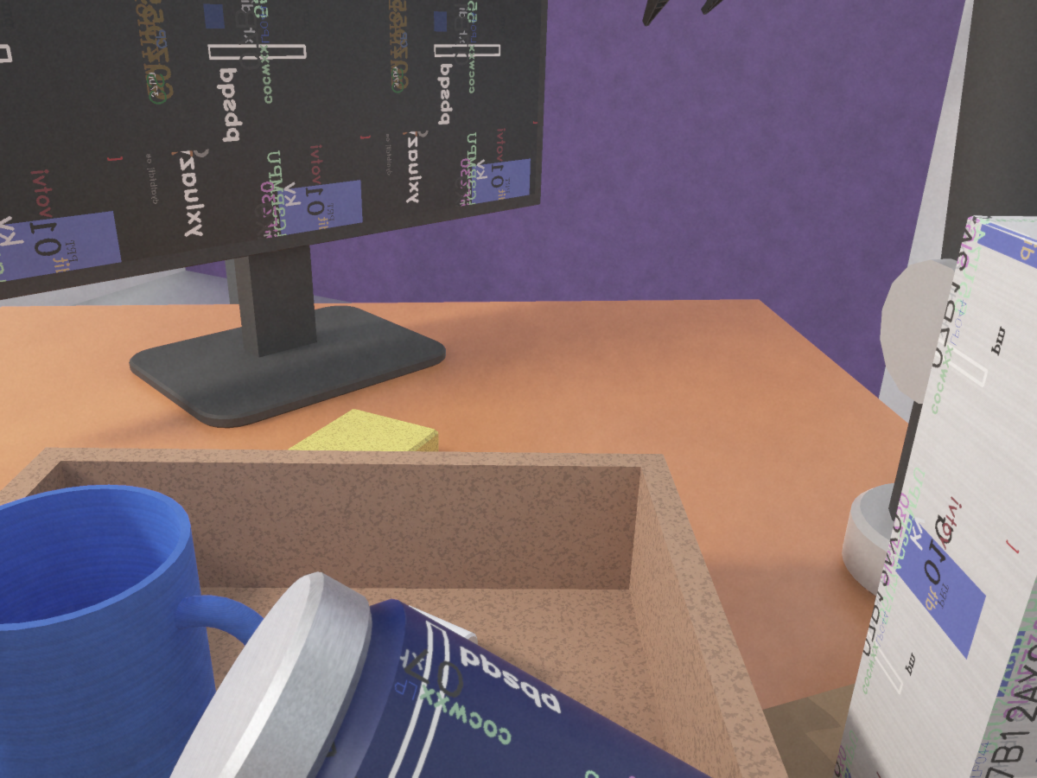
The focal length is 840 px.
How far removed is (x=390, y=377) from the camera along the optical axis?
68.0cm

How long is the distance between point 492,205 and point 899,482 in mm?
490

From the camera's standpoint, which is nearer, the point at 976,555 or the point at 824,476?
the point at 976,555

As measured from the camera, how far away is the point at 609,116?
268.1cm

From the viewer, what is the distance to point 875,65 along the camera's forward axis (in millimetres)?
2307

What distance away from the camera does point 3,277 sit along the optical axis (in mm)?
534

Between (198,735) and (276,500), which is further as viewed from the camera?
(276,500)

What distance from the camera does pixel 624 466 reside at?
0.405m

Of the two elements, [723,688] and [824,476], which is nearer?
[723,688]

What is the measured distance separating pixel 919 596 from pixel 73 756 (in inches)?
10.28

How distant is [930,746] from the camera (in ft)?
0.806

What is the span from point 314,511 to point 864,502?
0.957 feet

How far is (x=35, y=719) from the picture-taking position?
25.1 cm

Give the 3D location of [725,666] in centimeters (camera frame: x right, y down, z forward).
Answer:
(6.9, 9.2, 28.1)

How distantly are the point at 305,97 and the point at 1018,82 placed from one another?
1.572 feet

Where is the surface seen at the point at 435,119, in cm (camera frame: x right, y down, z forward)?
(-7.2, -23.4, 73.3)

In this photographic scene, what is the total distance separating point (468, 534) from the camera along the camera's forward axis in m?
0.418
